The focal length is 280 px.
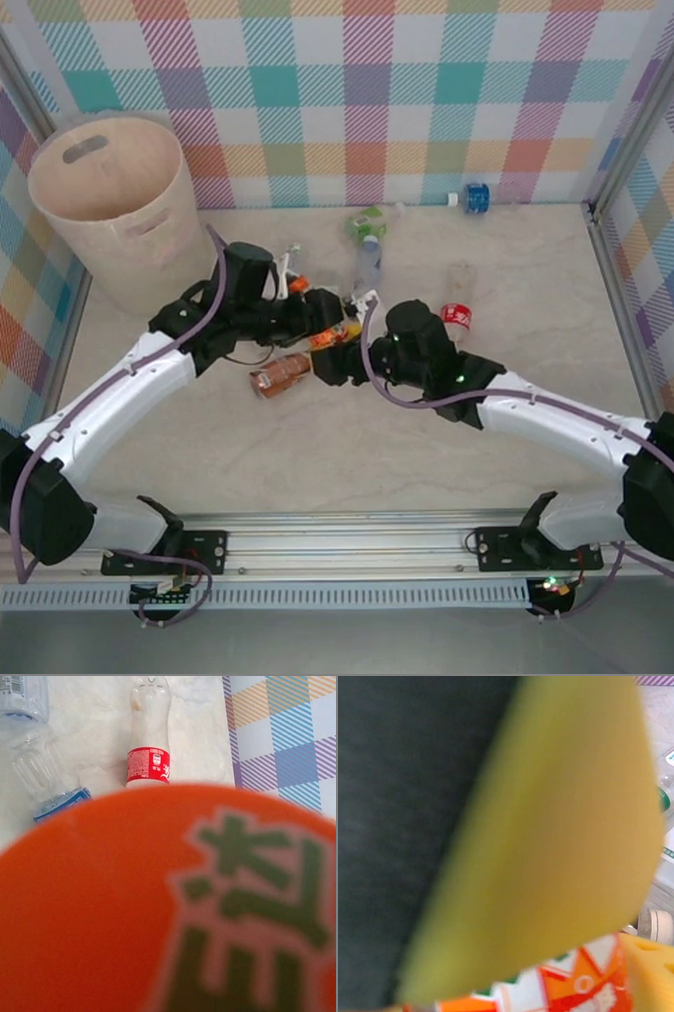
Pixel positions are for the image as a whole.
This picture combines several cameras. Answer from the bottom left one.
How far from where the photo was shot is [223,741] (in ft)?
2.12

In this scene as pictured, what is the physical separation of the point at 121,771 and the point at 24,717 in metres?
0.16

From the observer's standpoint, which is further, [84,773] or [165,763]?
[165,763]

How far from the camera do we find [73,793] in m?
0.27

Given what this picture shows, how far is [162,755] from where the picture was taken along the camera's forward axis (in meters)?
0.37

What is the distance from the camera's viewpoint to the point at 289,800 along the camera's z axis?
0.67 metres

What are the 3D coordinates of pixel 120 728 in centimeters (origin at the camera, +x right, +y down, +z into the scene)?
(-7.1, -17.0, 40.1)

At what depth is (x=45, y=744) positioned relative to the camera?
0.31 meters

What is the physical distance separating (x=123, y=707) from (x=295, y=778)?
0.45m

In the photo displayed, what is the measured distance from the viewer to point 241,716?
71.9 centimetres

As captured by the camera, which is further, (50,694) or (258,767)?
(258,767)

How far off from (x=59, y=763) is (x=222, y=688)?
0.50m

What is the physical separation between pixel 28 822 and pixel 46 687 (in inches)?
5.48

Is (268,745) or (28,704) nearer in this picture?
(28,704)

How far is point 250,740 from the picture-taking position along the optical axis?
2.336ft

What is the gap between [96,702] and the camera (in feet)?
1.22

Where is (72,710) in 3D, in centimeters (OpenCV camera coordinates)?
(-12.1, -17.0, 34.2)
